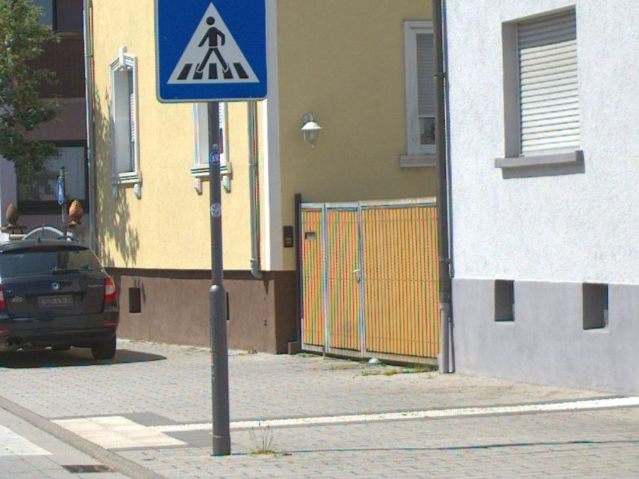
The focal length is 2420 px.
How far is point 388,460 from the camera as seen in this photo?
52.1ft

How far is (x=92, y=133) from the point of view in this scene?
43.2 m

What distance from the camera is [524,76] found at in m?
22.7

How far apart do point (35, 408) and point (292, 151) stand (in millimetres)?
7730

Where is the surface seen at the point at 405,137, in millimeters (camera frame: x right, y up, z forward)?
(1008, 1195, 28791)

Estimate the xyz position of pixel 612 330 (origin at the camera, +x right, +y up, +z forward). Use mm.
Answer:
(2506, -774, 20950)

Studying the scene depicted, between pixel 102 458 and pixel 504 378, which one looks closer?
pixel 102 458

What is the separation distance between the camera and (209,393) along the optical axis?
22.5 metres

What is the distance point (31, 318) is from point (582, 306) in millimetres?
8850

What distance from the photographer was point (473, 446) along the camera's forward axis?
16.6 m

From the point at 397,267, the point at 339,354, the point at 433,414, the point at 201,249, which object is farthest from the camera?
the point at 201,249

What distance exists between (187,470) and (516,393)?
6.30 metres

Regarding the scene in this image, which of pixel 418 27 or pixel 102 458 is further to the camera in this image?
pixel 418 27

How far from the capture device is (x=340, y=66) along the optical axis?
28574 millimetres

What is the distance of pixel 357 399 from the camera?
21.4 m

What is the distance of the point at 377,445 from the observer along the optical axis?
16.9m

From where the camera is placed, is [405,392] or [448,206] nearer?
[405,392]

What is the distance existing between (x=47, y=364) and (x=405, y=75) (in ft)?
17.8

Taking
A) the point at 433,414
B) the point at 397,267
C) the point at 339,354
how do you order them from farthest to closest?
1. the point at 339,354
2. the point at 397,267
3. the point at 433,414

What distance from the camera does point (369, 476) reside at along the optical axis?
14.7m

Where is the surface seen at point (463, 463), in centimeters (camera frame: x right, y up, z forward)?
(92, -141, 1544)

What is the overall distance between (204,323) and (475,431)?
14.2 m

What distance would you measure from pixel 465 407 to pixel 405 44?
964 centimetres
